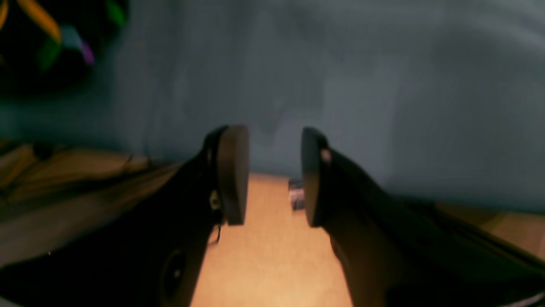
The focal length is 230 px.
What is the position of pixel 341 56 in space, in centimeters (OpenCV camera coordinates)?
(5.7, -8.2, 19.6)

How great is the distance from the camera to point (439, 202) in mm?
209

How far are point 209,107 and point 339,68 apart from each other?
11.3 cm

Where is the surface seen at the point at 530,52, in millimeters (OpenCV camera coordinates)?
(231, -91, 204)

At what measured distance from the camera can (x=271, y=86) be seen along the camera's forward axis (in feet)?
0.640

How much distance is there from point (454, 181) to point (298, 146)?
0.145 metres

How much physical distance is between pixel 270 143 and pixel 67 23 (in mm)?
179

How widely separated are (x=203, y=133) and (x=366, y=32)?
16.1 centimetres

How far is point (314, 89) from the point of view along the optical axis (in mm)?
197

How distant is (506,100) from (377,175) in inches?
5.30

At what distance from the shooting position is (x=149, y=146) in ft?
0.628

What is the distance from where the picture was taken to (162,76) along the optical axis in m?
0.189

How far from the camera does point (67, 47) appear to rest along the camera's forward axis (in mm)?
177

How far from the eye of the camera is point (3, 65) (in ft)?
0.555

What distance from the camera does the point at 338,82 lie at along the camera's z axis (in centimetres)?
19.7

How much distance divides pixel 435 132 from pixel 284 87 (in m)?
0.139

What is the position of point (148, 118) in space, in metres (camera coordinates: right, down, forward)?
(-0.101, -0.029, 0.190)

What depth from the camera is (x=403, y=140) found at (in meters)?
0.203
